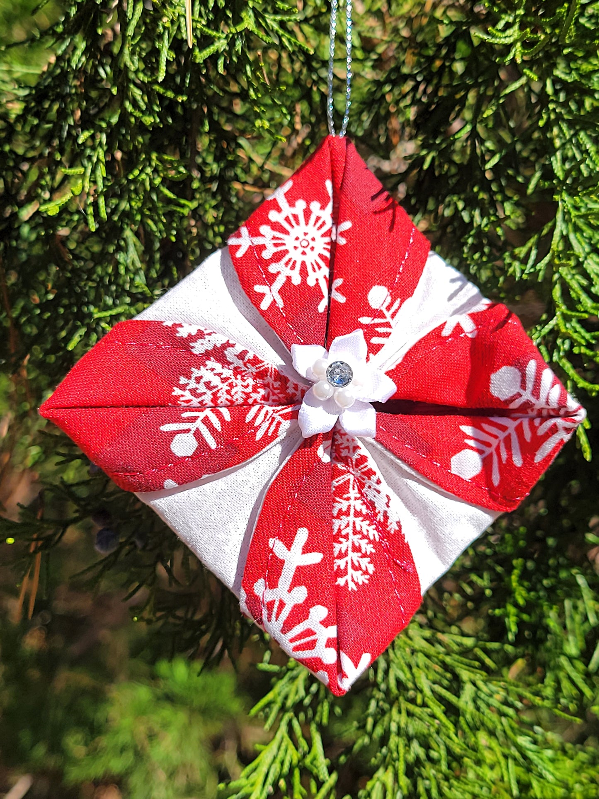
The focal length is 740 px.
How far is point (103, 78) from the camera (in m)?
0.197
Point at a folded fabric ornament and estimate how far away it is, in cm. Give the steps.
Location: (324, 412)
Edge pixels: (228, 240), (420, 600)
Apparent size = √((420 − 228)² + (600 − 240)²) = 408 px
Physical size ≈ 9.7 cm
Depth = focal length × physical size ÷ apparent size = 740 × 9.7 ÷ 408 = 17.6 cm
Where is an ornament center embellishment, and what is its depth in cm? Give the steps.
Location: (340, 386)
Edge pixels: (333, 339), (349, 432)
Apparent size = √((349 − 333)² + (432 − 339)²) = 94 px
Physical size ≈ 2.1 cm
Depth = focal length × physical size ÷ apparent size = 740 × 2.1 ÷ 94 = 16.5 cm
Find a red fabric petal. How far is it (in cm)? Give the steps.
Location: (330, 562)
Edge pixels: (320, 437), (339, 693)
Apparent size = √((339 − 320)² + (693 − 437)²) = 257 px
Physical size ≈ 6.0 cm
Depth = focal length × physical size ÷ apparent size = 740 × 6.0 ÷ 257 = 17.3 cm
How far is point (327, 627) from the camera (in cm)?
16.9
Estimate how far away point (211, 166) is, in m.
0.219
